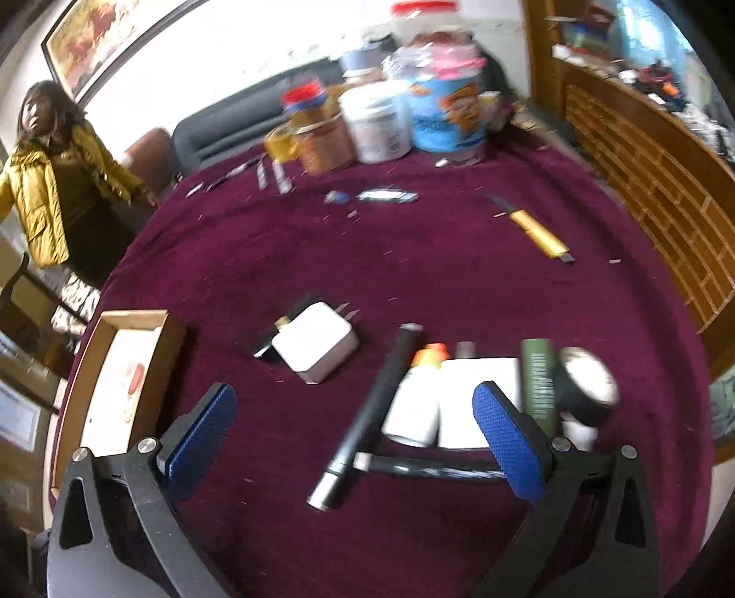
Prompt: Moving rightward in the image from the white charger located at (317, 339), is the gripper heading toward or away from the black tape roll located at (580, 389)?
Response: toward

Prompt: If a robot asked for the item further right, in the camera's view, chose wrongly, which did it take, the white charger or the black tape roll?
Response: the white charger

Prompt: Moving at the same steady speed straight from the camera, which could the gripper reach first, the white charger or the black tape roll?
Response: the black tape roll

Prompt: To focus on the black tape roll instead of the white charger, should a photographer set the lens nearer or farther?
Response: nearer

